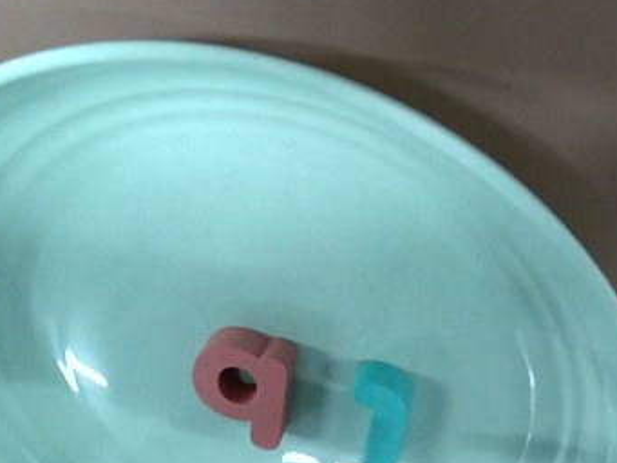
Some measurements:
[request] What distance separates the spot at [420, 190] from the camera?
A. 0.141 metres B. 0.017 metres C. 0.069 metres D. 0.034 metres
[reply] A. 0.141 metres
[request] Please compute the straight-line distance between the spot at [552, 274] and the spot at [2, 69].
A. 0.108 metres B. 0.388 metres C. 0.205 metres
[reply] A. 0.108 metres
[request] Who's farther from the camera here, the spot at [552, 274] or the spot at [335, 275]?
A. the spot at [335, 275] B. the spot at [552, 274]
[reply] A. the spot at [335, 275]
